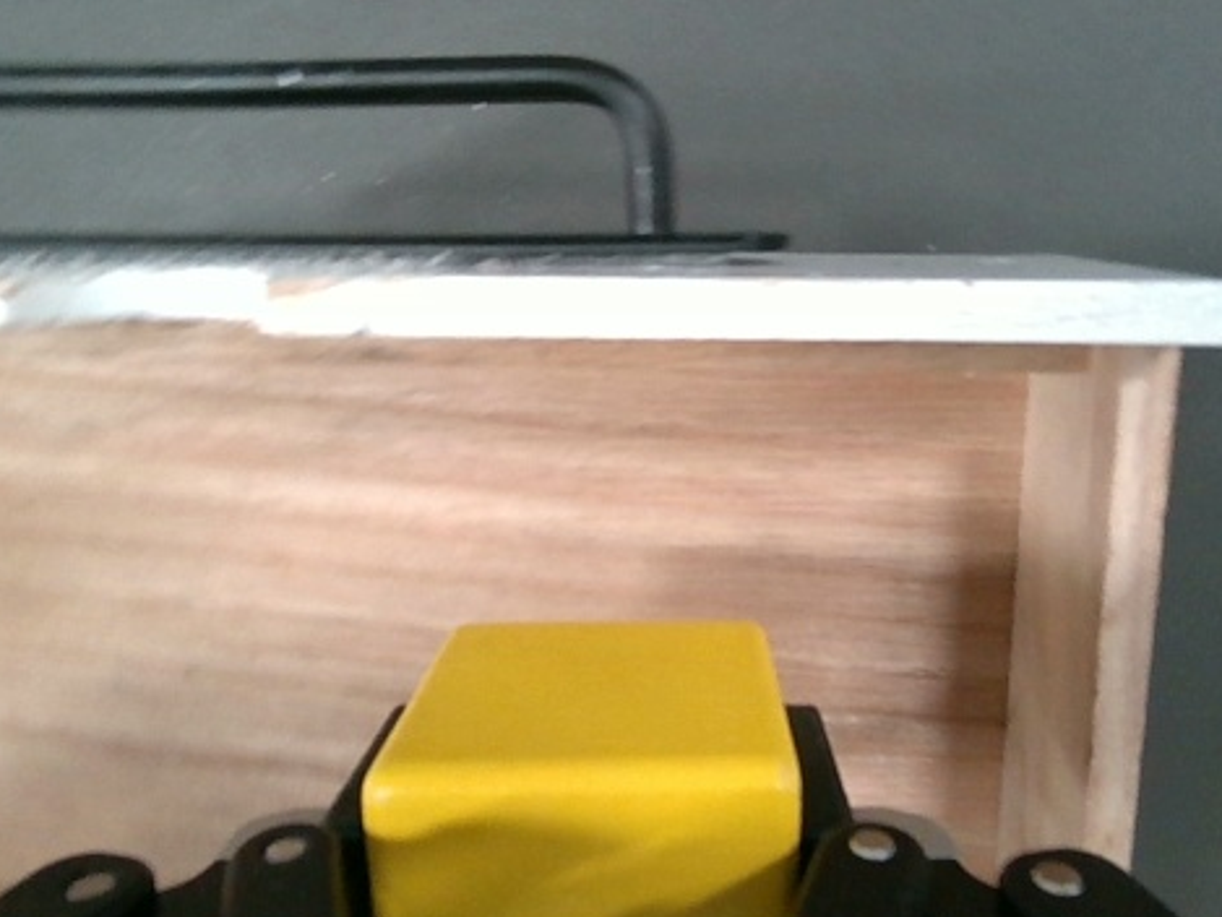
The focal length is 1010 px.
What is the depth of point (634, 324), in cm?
14.5
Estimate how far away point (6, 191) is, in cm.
33.4
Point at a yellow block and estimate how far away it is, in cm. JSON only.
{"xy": [582, 795], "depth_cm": 11.9}
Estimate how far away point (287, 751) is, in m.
0.24
